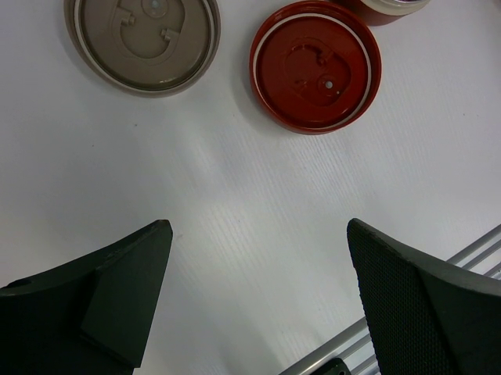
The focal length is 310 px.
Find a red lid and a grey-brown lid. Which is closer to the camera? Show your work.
Red lid: pixel (315, 58), depth ≈ 27.8 cm
Grey-brown lid: pixel (152, 46), depth ≈ 25.1 cm
Comparison: 25.1 < 27.8
Closer to the camera: grey-brown lid
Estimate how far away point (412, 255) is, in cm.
9.7
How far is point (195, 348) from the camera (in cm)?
30.4
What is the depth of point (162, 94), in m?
0.257
